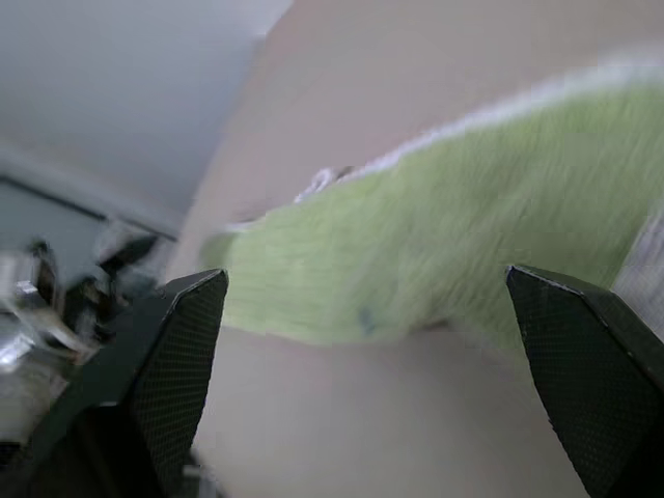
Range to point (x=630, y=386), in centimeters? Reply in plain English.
The z-distance from the camera to point (x=630, y=386) is 6.1 centimeters.
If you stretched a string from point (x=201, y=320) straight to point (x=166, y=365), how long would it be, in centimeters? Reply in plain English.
The distance of point (x=201, y=320) from point (x=166, y=365) is about 1.9 centimeters.
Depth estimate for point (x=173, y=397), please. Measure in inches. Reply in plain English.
Seen from the camera, point (x=173, y=397) lies at a depth of 2.7 inches.
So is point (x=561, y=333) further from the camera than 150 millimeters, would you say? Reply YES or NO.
NO.
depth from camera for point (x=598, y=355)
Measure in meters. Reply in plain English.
From where the picture was taken, point (x=598, y=355) is about 0.068 meters away.
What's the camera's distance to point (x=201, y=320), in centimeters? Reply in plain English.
Point (x=201, y=320) appears at a camera distance of 8.4 centimeters.
